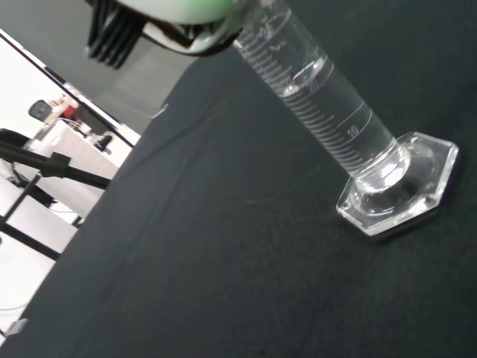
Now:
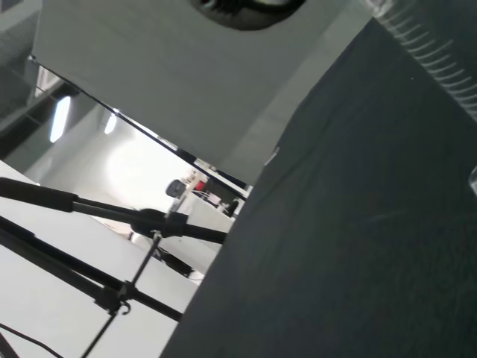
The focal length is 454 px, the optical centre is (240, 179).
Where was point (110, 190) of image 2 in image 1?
out of view
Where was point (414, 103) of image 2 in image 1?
[288, 110]
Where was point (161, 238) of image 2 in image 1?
[40, 177]
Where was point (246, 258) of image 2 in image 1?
[132, 210]
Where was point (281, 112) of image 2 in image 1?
[168, 54]
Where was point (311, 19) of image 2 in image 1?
out of view
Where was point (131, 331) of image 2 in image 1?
out of view
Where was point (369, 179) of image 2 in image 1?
[247, 166]
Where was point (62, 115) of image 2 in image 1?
out of view
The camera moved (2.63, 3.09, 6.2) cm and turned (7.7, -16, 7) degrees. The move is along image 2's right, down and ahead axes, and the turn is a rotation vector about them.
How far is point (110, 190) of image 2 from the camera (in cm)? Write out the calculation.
In image 1: out of view, so can't triangulate
Depth ≈ 715.8 cm
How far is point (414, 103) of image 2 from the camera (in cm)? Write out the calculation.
In image 1: (288, 110)
Lens distortion: small
Without the rotation = (288, 110) rotated by (-7.7, 16, -7) degrees = (416, 155)
Disparity in y = 155 - 103 = 52 px
Pixels from centre = 155 - 179 = -24 px
Depth = (focal length × move down - pixels from centre × move ahead) / disparity = (454 × 3.09 - (-24) × 6.2) / 52 = (1402.86 - (-148.8)) / 52 = 1551.66 / 52 = 29.8 cm
